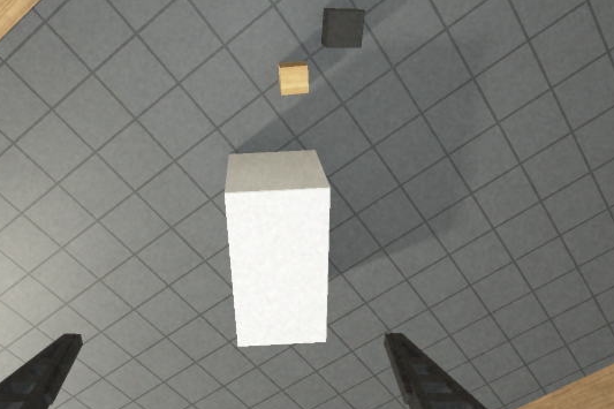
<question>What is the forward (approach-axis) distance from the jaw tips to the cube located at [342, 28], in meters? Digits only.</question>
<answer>0.256</answer>
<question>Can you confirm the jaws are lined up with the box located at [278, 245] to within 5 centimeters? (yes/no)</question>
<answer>No.</answer>
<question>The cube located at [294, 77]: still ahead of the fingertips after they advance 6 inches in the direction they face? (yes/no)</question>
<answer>Yes.</answer>
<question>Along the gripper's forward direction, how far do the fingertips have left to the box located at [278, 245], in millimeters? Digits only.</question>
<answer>199</answer>
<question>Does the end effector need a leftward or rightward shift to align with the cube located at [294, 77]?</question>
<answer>right</answer>
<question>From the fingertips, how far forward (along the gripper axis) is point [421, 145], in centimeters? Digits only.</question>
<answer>29.0</answer>
